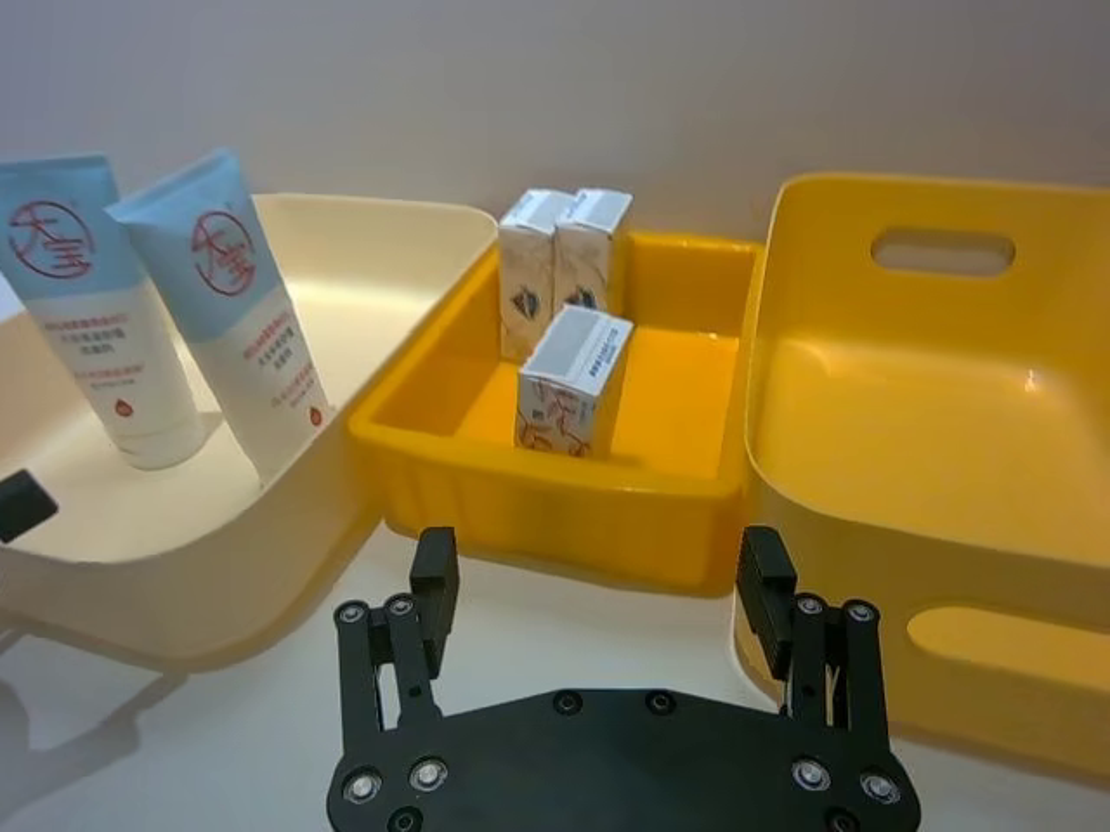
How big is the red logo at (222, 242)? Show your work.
Real span ~ 3.7 cm
Opposite edges: (222, 212), (222, 293)
Apparent span = 293 - 212 = 81 px
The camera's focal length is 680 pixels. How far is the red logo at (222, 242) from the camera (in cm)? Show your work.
Depth = focal length * real span / apparent span = 680 * 3.7 / 81 = 31.1 cm
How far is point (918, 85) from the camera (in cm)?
37.2
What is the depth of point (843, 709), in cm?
13.0
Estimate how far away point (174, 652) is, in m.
0.29
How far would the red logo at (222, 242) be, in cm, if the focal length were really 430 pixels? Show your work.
Depth = focal length * real span / apparent span = 430 * 3.7 / 81 = 19.6 cm
